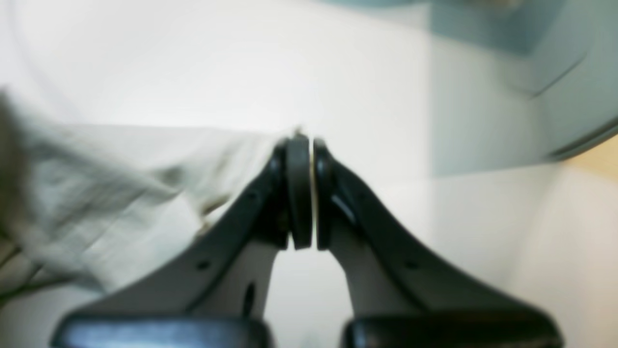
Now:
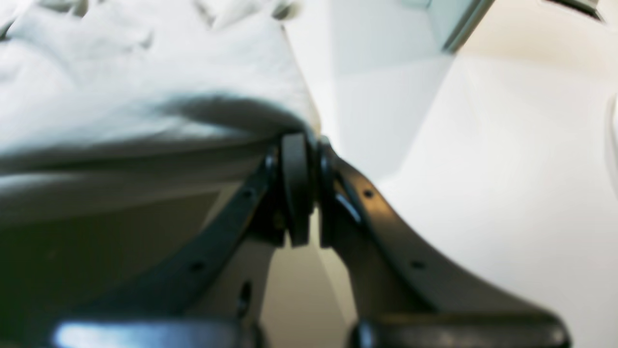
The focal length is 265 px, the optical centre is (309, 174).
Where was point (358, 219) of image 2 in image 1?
on the gripper
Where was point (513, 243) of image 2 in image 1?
out of view
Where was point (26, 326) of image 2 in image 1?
out of view
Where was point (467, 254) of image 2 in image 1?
out of view
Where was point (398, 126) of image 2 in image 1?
[500, 250]
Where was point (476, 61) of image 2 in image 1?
[591, 170]
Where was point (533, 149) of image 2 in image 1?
out of view
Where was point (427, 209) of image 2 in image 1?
out of view
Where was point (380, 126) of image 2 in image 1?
[481, 248]
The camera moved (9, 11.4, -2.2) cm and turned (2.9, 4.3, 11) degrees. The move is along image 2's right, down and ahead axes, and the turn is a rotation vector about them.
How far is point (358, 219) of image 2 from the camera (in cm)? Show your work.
Same point in image 1: it moves with the camera, so can't triangulate
Estimated depth ≈ 7.4 cm
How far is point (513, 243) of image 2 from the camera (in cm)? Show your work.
Same point in image 1: out of view, so can't triangulate
Estimated depth ≈ 26.3 cm
